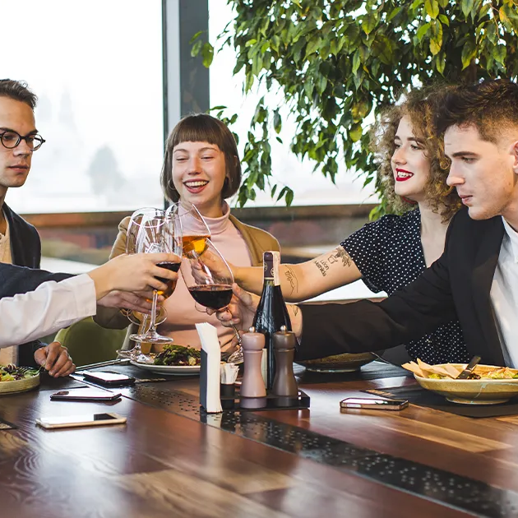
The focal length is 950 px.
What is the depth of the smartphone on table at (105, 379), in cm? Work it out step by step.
Endpoints: (83, 379), (135, 379)
Actual size ≈ 13.1 cm
Size in pixels = 135 - 83 = 52 px
Distance from the camera = focal length * actual size / size in pixels = 950 * 13.1 / 52 = 239.3 cm
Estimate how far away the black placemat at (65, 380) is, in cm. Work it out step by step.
Endpoints: (40, 382), (89, 387)
Actual size ≈ 12.8 cm
Size in pixels = sqrt((89 - 40)^2 + (387 - 382)^2) = 49 px
Distance from the camera = focal length * actual size / size in pixels = 950 * 12.8 / 49 = 248.2 cm
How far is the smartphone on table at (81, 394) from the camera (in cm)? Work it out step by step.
Endpoints: (52, 393), (122, 395)
Actual size ≈ 15.8 cm
Size in pixels = sqrt((122 - 52)^2 + (395 - 393)^2) = 70 px
Distance from the camera = focal length * actual size / size in pixels = 950 * 15.8 / 70 = 214.4 cm
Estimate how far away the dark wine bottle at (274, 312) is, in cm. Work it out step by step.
Endpoints: (277, 251), (269, 389)
Actual size ≈ 30.2 cm
Size in pixels = sqrt((277 - 269)^2 + (389 - 251)^2) = 138 px
Distance from the camera = focal length * actual size / size in pixels = 950 * 30.2 / 138 = 207.9 cm
